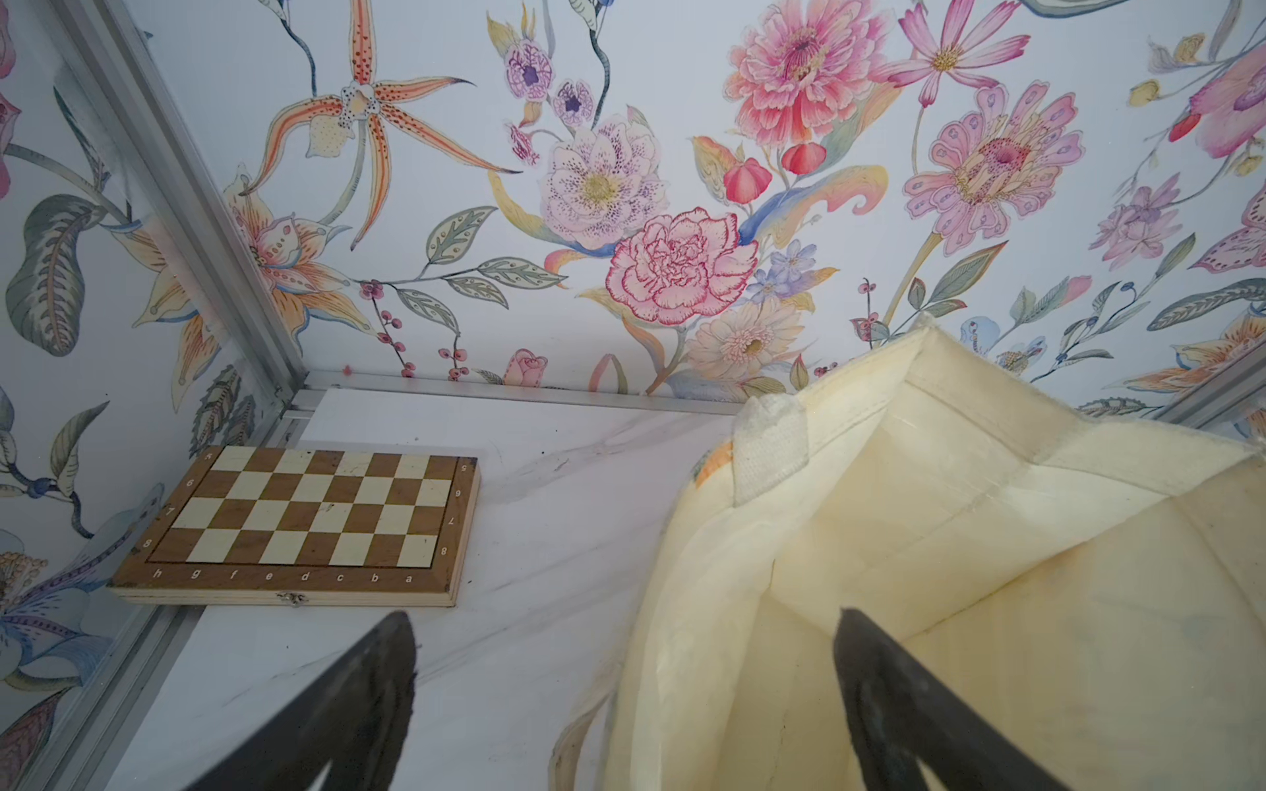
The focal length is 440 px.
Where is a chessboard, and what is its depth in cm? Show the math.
Location: (279, 525)
Opposite edges: (294, 603), (295, 450)
Apparent span = sqrt((295 - 294)^2 + (603 - 450)^2) = 153 px
Physical span: about 12.9 cm
Distance = focal length * physical span / apparent span = 440 * 12.9 / 153 = 37.1 cm
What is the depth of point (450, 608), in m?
0.37
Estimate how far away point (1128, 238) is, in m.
0.47
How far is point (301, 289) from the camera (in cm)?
46.4
